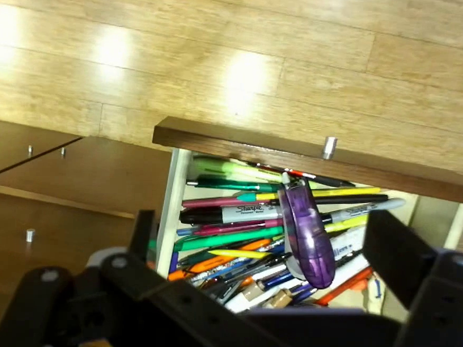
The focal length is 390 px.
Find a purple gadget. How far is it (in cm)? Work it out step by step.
Position in the image: (311, 242)
Endpoints: (301, 179), (313, 287)
Span in pixels = sqrt((313 - 301)**2 + (287 - 179)**2) = 109 px
Actual span ~ 11.7 cm
Depth = focal length * actual span / span in pixels = 390 * 11.7 / 109 = 41.9 cm
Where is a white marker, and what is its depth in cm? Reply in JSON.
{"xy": [349, 243], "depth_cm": 45.5}
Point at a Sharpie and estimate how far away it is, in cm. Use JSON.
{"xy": [236, 215], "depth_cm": 45.9}
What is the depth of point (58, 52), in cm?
133.1
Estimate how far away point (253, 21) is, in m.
1.280
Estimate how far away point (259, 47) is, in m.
1.300
